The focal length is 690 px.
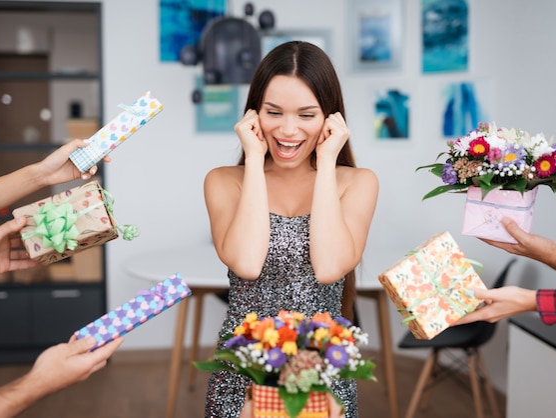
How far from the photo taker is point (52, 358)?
4.63ft

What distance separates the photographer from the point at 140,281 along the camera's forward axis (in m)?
5.06

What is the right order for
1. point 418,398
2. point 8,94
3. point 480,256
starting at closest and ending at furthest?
point 418,398, point 480,256, point 8,94

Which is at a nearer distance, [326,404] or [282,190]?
[326,404]

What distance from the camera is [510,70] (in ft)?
13.7

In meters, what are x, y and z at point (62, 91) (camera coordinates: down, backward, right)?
(-0.88, -5.21, -1.61)

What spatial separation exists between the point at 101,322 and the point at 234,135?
3.60 meters

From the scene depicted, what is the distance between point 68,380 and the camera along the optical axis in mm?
1417

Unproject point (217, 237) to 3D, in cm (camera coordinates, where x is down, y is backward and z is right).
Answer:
(8, -188, -16)

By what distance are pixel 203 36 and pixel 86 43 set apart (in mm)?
1673

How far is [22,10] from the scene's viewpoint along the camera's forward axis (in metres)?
5.09

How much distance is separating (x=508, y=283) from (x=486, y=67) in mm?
1373

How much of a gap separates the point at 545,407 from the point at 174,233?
3.03m

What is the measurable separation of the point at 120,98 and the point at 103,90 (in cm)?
14

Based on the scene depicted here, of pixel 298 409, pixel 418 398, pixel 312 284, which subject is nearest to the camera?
pixel 298 409

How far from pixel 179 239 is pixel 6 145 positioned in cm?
138

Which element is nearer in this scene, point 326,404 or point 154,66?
point 326,404

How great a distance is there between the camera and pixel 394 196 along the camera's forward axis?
482 centimetres

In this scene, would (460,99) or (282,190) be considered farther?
(460,99)

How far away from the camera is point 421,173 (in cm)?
471

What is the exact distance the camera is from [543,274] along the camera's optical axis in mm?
3669

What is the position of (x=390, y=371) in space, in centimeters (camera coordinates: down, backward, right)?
(89, -381, 62)

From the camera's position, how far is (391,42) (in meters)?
4.79
